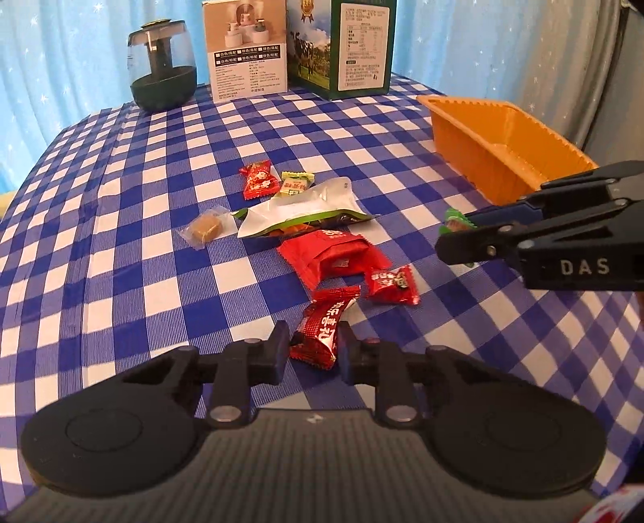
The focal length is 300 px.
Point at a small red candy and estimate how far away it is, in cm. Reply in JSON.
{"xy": [391, 284], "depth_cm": 18.6}
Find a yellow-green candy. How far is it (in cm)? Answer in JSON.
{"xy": [296, 183], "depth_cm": 26.5}
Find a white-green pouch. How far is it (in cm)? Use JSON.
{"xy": [302, 209], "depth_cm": 22.8}
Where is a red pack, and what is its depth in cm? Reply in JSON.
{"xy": [334, 258], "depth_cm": 19.3}
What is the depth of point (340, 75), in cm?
41.1
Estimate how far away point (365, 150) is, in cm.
33.2
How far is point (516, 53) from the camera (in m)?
0.672
